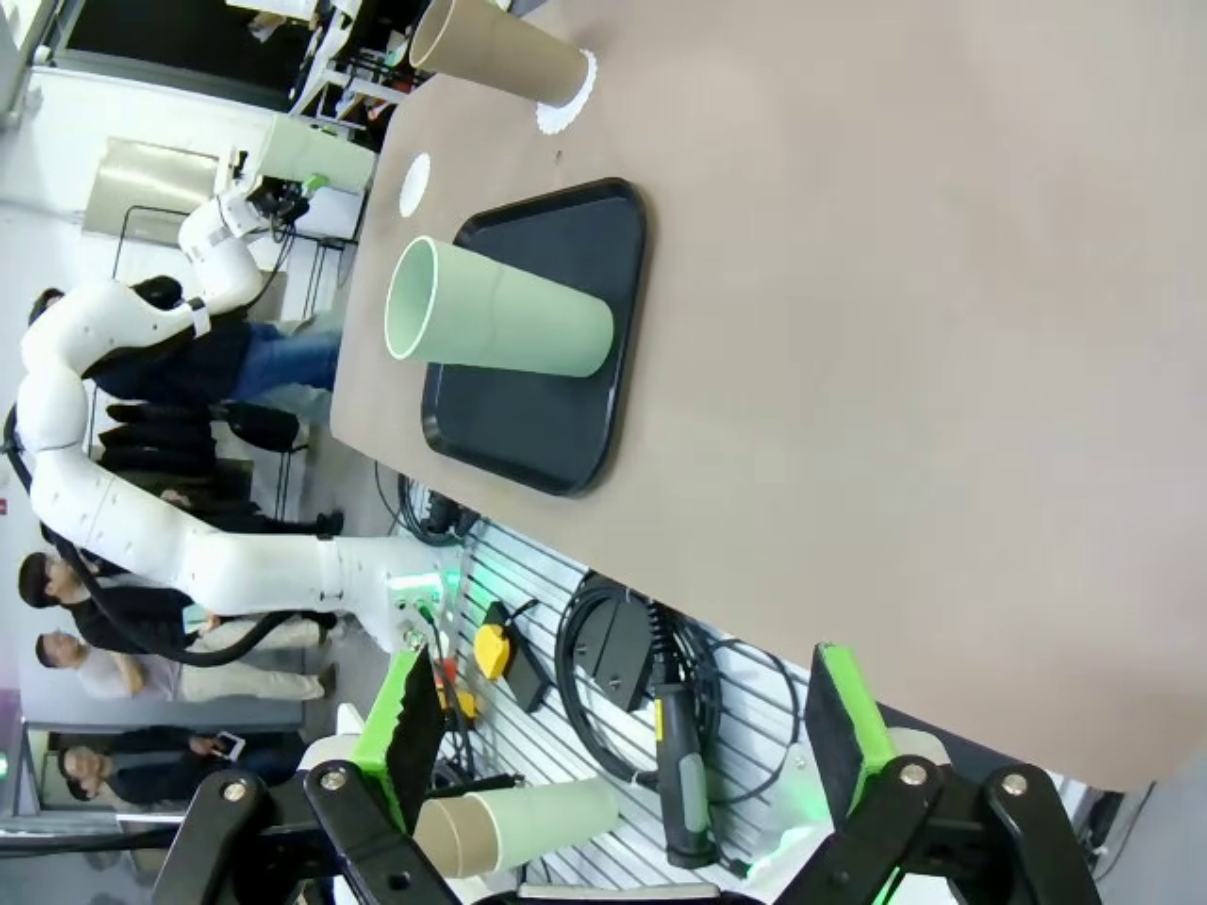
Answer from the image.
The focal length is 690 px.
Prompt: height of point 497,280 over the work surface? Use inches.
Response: ~4.4 in

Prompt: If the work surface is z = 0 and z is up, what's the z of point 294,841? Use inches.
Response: ~12.3 in

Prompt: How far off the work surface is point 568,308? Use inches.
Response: ~1.9 in

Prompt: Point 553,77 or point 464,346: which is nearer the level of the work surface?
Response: point 553,77

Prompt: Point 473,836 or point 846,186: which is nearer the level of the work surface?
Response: point 846,186

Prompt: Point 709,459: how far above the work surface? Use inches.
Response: ~0.0 in

